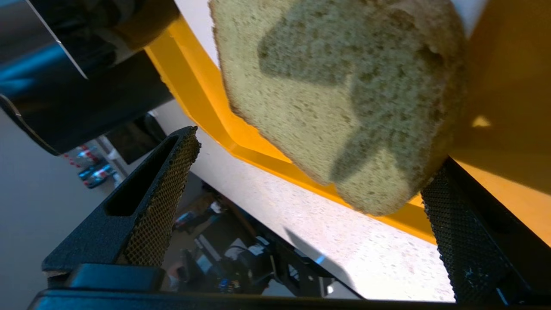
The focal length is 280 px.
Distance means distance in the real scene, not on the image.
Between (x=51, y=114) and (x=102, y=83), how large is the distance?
6.1 centimetres

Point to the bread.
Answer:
(344, 99)

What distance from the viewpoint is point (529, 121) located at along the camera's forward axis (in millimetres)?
86

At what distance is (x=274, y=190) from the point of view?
1.077 ft

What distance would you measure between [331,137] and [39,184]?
1.363m

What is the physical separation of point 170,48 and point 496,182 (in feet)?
0.944

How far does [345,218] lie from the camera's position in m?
0.233

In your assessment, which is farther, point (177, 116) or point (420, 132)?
point (177, 116)

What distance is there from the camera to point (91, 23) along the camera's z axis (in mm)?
200

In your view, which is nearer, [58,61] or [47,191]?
[58,61]

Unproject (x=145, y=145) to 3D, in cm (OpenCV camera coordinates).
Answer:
(-35.2, -2.6, 74.3)

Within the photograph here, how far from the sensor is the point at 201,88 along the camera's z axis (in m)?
0.298

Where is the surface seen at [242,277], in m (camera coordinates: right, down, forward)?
(-0.072, 0.254, 0.577)

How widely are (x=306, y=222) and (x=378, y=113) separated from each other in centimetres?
24.3

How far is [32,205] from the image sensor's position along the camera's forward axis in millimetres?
1075

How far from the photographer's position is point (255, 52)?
12.5cm

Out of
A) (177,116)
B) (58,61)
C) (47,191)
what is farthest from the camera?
(47,191)

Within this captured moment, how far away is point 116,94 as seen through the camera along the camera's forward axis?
32.2 centimetres
